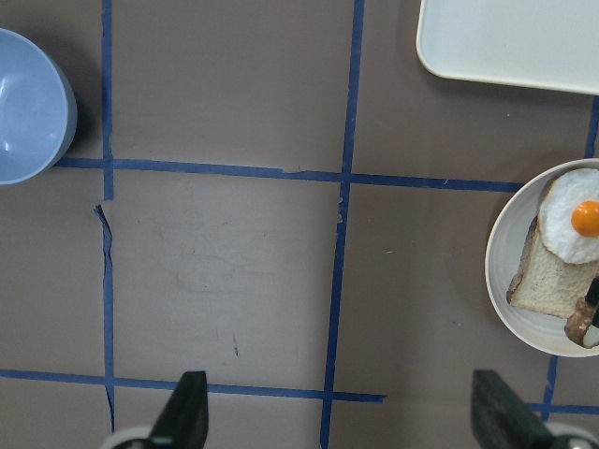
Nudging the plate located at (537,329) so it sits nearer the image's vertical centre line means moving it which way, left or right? left
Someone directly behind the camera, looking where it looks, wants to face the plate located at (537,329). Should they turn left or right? right
